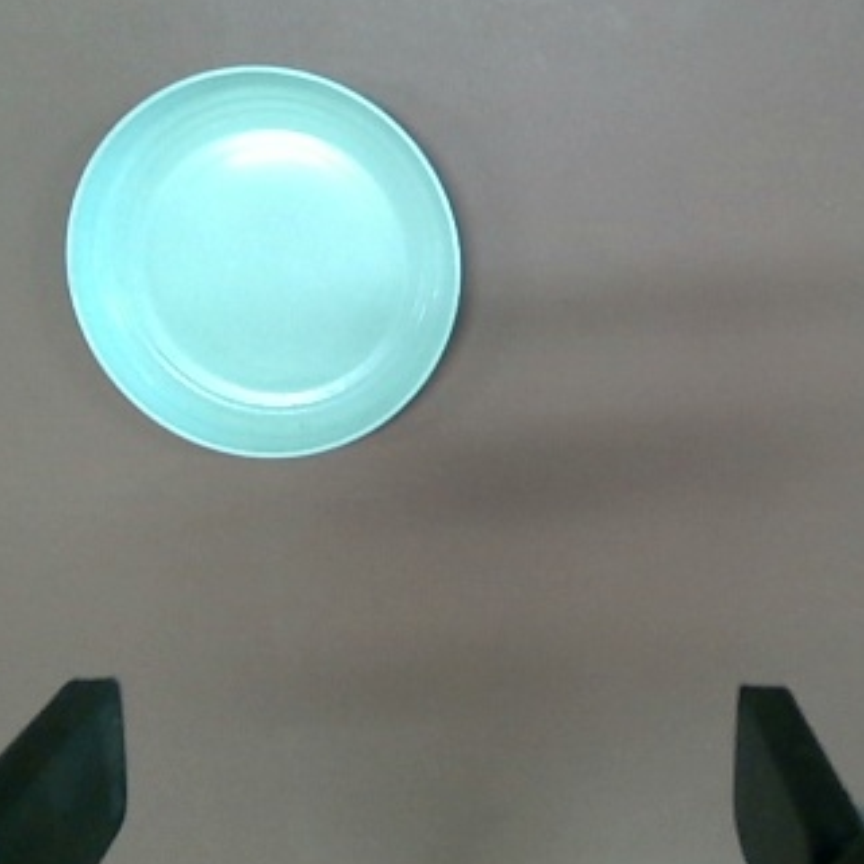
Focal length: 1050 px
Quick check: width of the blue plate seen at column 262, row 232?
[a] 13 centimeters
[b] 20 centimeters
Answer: [b]
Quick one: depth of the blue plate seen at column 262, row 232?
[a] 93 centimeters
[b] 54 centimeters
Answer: [b]
